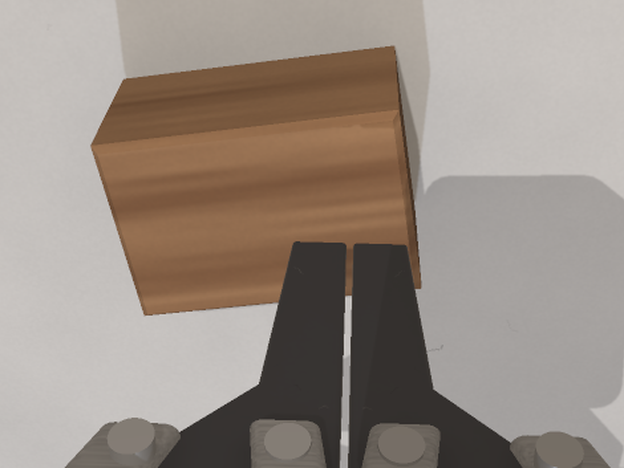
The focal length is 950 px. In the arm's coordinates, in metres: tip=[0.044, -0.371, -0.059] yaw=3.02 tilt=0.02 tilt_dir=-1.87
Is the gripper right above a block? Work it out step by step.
Block: at (254, 174)
Spot straight below the gripper: (350, 209)
Gap right in the picture ≈ -0.014 m
Gap up in the picture ≈ 0.005 m
Picture right, in the arm's axes = (cos(yaw), sin(yaw)) = (cos(3.02), sin(3.02)) = (-0.993, 0.121)
Picture up, in the arm's axes = (-sin(yaw), cos(yaw)) = (-0.121, -0.993)
Move = gap right * picture right + gap up * picture up = -0.014 * (-0.993, 0.121) + 0.005 * (-0.121, -0.993) = (0.013, -0.007) m
Target = tip + move = (0.044, -0.371) + (0.013, -0.007) = (0.057, -0.378) m
Length of the move = sqrt(0.013^2 + (-0.007)^2) = 0.015 m
Lined up (within 0.02 m)? 0.015 < 0.02, so yes
